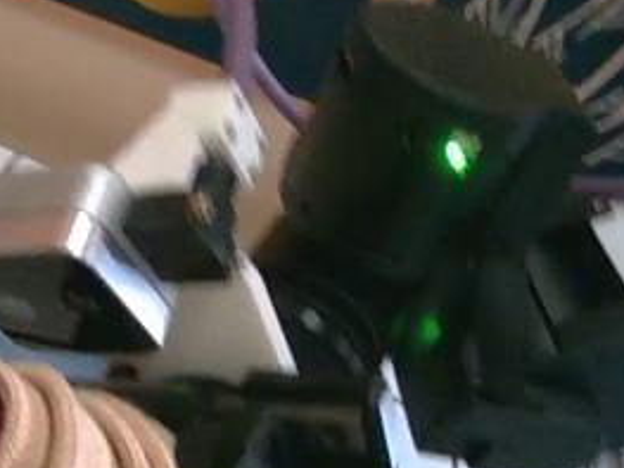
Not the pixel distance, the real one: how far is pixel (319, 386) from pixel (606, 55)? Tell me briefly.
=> A straight line from pixel (319, 386) to pixel (606, 55) would be 568 millimeters long.
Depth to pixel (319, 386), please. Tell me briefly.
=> From where the picture was taken, pixel (319, 386) is about 218 millimeters away.
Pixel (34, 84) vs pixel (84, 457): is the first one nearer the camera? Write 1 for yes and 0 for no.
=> 0
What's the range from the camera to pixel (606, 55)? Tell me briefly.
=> Pixel (606, 55) lies at roughly 723 millimeters from the camera.
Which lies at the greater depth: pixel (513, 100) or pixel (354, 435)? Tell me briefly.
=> Of the pair pixel (513, 100) and pixel (354, 435), the one farther out is pixel (513, 100).
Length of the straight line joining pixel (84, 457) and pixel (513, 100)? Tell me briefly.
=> Measured in 3D, the distance from pixel (84, 457) to pixel (513, 100) is 150 millimeters.
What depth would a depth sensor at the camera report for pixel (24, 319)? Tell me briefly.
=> Pixel (24, 319) sits 203 millimeters from the camera.
